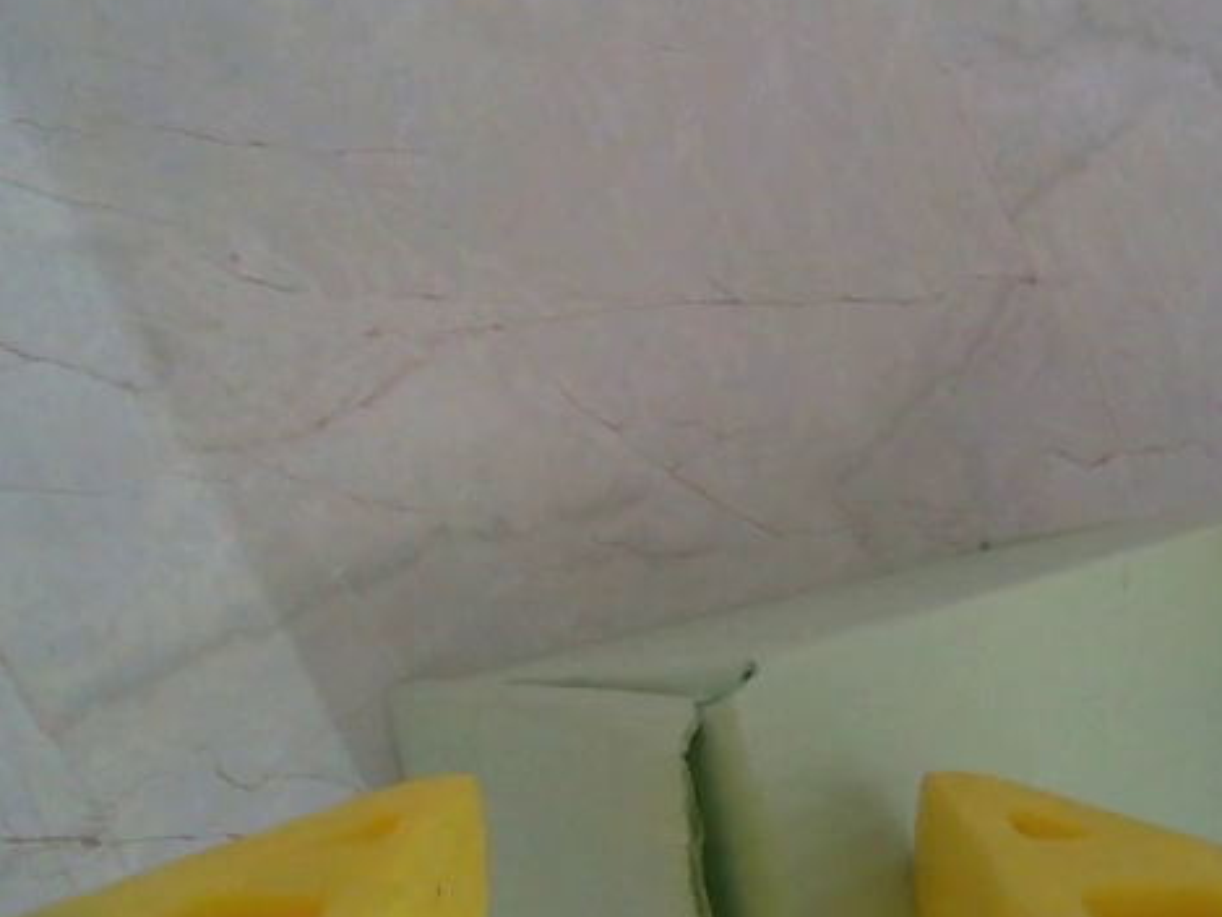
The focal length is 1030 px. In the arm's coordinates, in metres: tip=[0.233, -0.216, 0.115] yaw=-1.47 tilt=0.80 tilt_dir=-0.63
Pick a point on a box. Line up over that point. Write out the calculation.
Box: pixel (1020, 686)
Where the gripper would land: (700, 828)
Error right in the picture ≈ 0.036 m
Error up in the picture ≈ 0.010 m
Picture right, in the arm's axes = (cos(yaw), sin(yaw)) = (cos(-1.47), sin(-1.47)) = (0.101, -0.995)
Picture up, in the arm's axes = (-sin(yaw), cos(yaw)) = (0.995, 0.101)
Move = error right · picture right + error up · picture up = 0.036 · (0.101, -0.995) + 0.010 · (0.995, 0.101) = (0.014, -0.035) m
Goal = tip + move = (0.233, -0.216) + (0.014, -0.035) = (0.247, -0.251) m
Distance to move = √(0.014² + (-0.035)²) = 0.038 m
Lined up already (within 0.02 m)? 0.038 ≥ 0.02, so no
